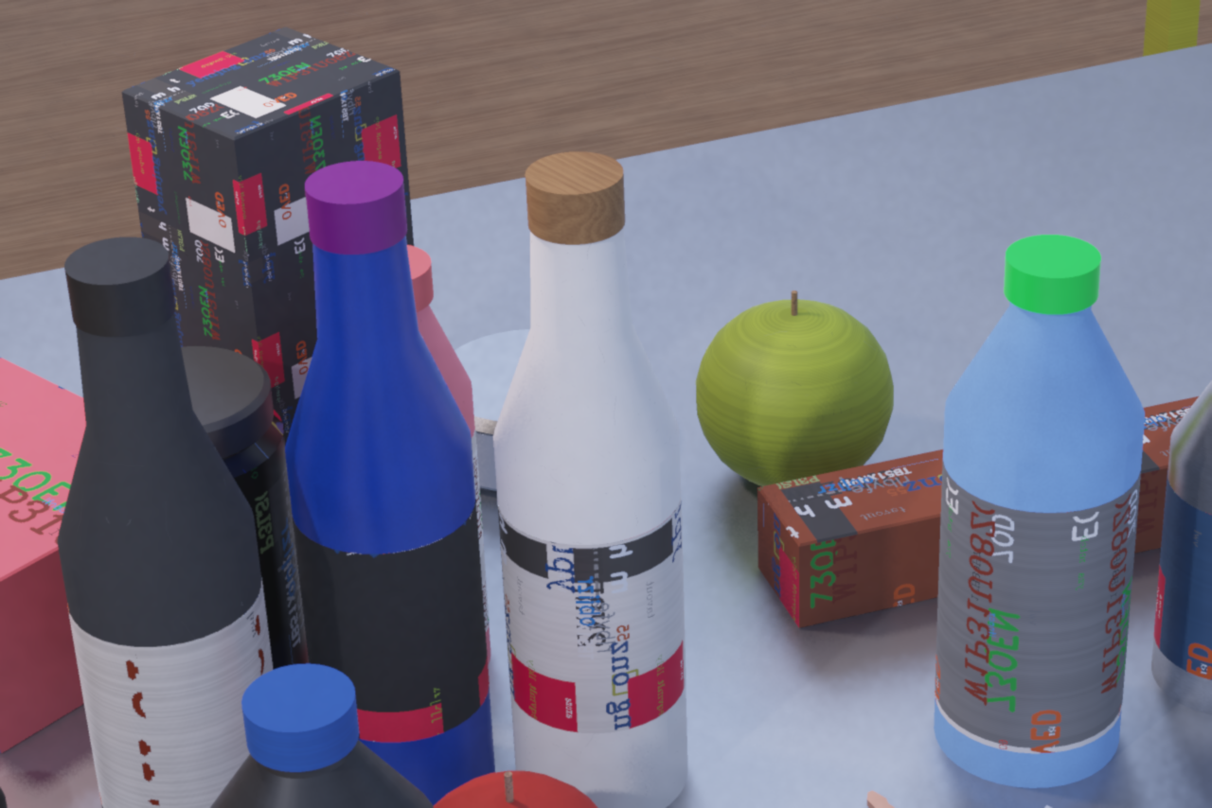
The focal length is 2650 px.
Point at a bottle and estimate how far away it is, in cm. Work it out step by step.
Position in the image: (1038, 532)
Endpoints: (941, 504), (1137, 517)
Span in the image = sqrt((1137 - 941)^2 + (517 - 504)^2) = 196 px
Actual span: about 6.4 cm
Distance = focal length * actual span / span in the image = 2650 * 6.4 / 196 = 86.5 cm
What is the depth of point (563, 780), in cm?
88.9
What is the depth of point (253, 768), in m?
0.705
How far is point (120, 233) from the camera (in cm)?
297.5
